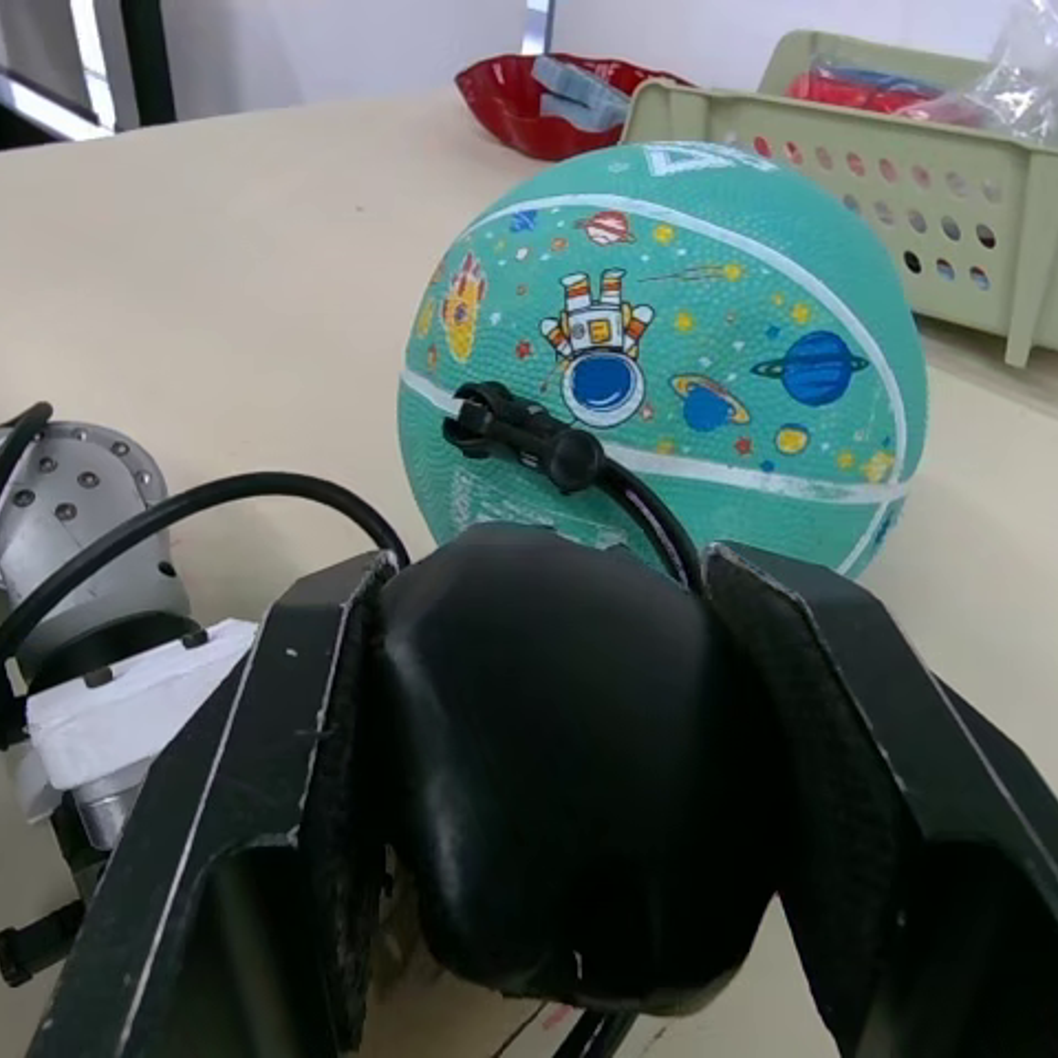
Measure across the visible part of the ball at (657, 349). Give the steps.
Actual size ≈ 15.7 cm
Edge pixels: (413, 329), (925, 371)
Apparent size = √((925 - 413)² + (371 - 329)²) = 514 px
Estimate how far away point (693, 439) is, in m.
0.234
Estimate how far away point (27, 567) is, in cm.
22.8
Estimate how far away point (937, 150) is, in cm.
46.9
